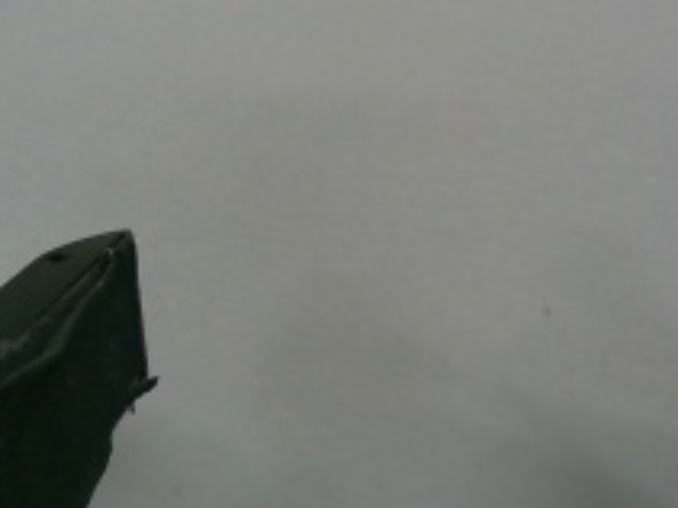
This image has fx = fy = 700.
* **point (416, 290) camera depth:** 14.2 cm
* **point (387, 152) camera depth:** 15.9 cm
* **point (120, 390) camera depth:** 8.8 cm
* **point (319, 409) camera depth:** 13.0 cm
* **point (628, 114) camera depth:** 16.6 cm
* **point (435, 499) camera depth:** 12.2 cm
